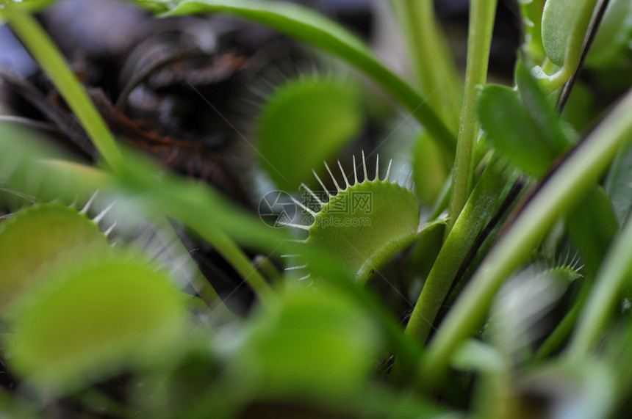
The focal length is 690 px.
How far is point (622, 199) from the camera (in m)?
0.109
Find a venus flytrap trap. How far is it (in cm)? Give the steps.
Pixel: (363, 219)
Opposite edges: (307, 247), (414, 196)
Size in pixels = √((414 − 307)² + (247 − 196)²) = 119 px
Real size ≈ 1.6 cm
Depth = focal length × real size / size in pixels = 690 × 1.6 / 119 = 9.3 cm
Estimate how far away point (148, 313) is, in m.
0.069
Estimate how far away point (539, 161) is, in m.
0.088
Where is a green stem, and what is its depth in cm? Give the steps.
Pixel: (457, 249)
Opposite edges: (411, 335), (501, 162)
Size in pixels = √((501 − 411)² + (335 − 162)²) = 195 px
Real size ≈ 2.7 cm
Depth = focal length × real size / size in pixels = 690 × 2.7 / 195 = 9.6 cm
